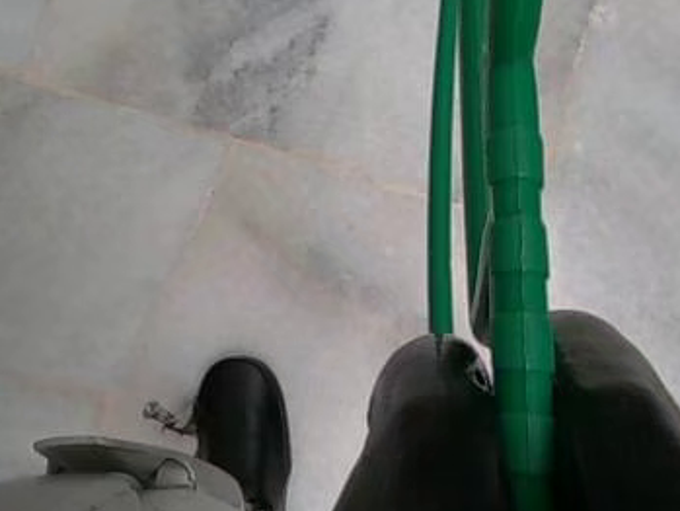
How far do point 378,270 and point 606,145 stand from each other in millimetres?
217

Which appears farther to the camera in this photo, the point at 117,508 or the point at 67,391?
the point at 67,391

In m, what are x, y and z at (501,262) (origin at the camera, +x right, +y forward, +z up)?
(0.015, 0.072, -0.001)

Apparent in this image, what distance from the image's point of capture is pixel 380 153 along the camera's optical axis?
650 millimetres

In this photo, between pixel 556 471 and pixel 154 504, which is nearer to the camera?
pixel 556 471

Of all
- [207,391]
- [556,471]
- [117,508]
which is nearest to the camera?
[556,471]

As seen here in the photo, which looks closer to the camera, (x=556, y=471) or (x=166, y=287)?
(x=556, y=471)

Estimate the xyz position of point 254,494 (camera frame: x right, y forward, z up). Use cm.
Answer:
(-6.3, 57.1, -17.6)

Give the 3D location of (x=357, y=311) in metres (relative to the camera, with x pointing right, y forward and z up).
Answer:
(0.015, 0.643, -0.046)

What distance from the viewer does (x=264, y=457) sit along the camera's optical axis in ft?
1.936

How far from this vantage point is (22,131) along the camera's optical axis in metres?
0.638

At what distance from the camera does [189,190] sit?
642mm

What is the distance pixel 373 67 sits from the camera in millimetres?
651

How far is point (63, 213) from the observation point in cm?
63.8

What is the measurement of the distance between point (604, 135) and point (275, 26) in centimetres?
28.3

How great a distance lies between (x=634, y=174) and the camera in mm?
656

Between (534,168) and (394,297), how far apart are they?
57.4 centimetres

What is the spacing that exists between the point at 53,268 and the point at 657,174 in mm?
500

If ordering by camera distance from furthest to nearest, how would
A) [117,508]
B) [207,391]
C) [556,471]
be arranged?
[207,391], [117,508], [556,471]

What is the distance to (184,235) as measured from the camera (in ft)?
2.102

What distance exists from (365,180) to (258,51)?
0.434 ft

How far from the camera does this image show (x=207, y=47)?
0.645m

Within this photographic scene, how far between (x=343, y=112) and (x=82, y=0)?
0.222 metres
